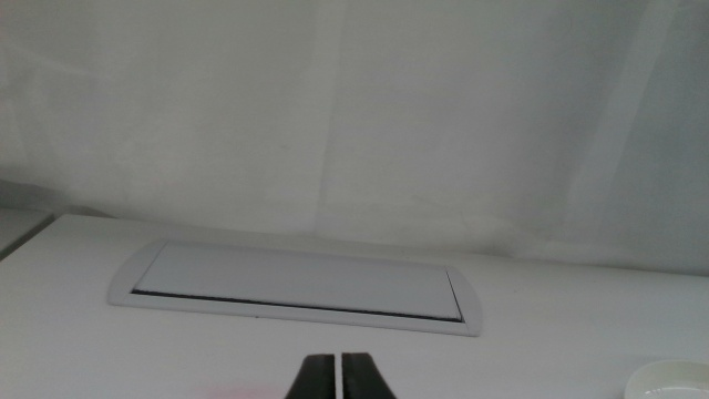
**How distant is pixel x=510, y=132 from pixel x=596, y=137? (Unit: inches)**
3.7 inches

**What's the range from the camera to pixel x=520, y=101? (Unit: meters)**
0.519 meters

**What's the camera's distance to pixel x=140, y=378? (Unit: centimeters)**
35.9 centimeters

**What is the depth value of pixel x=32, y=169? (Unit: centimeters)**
56.1 centimeters

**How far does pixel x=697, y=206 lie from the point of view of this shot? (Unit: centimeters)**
58.4 centimeters

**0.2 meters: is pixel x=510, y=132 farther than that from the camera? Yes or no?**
yes

